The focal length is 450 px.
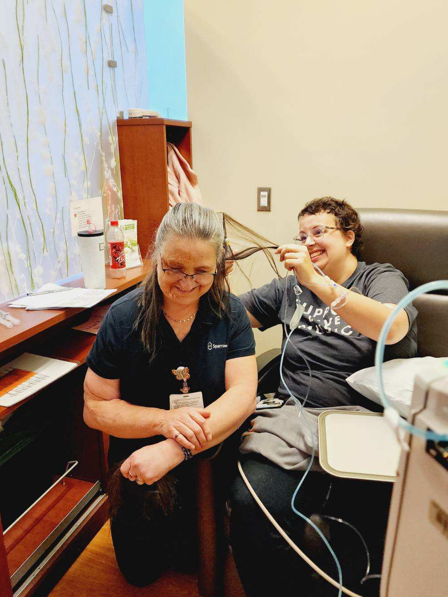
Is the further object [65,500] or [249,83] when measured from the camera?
[249,83]

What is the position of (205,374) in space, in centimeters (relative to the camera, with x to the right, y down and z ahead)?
(-6, 22, 133)

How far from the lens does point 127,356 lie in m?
1.29

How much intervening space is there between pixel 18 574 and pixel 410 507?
1.39 m

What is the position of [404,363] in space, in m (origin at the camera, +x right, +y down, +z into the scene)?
(0.56, 0.20, 1.41)

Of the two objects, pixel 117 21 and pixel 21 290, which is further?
pixel 117 21

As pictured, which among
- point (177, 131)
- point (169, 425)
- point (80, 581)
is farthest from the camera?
point (177, 131)

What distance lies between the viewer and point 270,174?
2180 millimetres

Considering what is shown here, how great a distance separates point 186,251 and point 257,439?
1.91 feet

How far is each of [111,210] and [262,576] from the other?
157 centimetres

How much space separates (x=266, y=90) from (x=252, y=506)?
1750 mm

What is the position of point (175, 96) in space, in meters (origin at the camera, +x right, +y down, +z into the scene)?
(-0.26, -1.06, 2.37)

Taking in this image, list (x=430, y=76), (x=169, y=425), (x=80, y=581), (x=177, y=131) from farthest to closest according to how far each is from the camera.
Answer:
(x=177, y=131), (x=430, y=76), (x=80, y=581), (x=169, y=425)

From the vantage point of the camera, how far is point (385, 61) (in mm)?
1890

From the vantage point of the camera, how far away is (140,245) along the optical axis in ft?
7.09

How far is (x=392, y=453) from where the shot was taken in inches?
42.9

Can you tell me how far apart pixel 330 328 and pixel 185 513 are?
0.77 meters

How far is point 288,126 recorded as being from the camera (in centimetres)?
209

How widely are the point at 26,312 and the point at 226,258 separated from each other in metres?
0.66

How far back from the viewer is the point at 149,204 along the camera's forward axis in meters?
2.08

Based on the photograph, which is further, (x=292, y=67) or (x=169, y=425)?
(x=292, y=67)

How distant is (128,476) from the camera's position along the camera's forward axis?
1.22 m

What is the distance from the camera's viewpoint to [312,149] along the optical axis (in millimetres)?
2085
